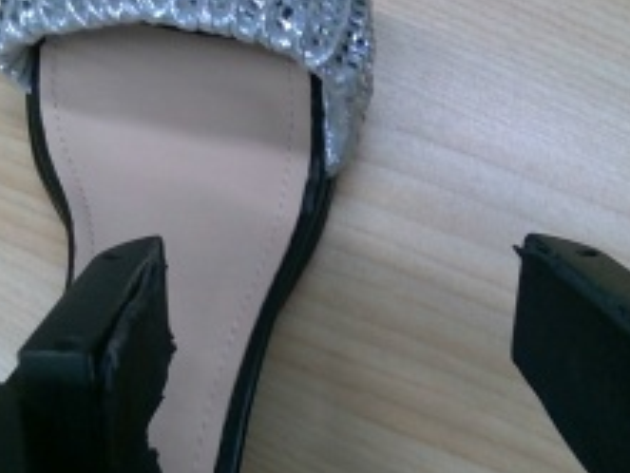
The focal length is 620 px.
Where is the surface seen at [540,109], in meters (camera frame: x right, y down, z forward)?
(0.062, -0.035, 0.174)

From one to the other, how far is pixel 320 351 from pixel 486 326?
44mm

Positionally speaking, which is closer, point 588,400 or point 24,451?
point 24,451

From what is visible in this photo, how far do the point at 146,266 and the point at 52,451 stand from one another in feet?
0.102

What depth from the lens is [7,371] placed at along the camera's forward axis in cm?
16.8

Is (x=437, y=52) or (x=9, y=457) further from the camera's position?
(x=437, y=52)

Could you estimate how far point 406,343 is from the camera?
0.165 m

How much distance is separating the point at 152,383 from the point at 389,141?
108 mm

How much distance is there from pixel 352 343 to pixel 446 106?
71 mm

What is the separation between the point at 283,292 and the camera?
14.5 cm

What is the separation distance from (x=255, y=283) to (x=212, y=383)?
0.025 meters

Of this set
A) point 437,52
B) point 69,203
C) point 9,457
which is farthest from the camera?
point 437,52

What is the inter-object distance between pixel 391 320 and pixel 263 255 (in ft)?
0.134

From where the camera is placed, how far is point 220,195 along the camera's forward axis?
0.513ft

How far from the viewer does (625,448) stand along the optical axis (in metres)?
0.076

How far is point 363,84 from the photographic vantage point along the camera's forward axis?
0.464 feet

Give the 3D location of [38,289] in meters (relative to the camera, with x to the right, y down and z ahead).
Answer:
(-0.078, 0.015, 0.172)

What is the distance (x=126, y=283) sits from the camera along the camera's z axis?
8.5cm

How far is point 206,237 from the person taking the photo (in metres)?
0.151

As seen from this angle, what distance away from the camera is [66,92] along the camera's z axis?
165mm

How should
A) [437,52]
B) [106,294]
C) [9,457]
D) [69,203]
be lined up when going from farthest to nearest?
[437,52], [69,203], [106,294], [9,457]

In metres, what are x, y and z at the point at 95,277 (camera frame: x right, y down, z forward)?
(-0.031, 0.006, 0.087)

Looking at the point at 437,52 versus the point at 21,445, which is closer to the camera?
the point at 21,445
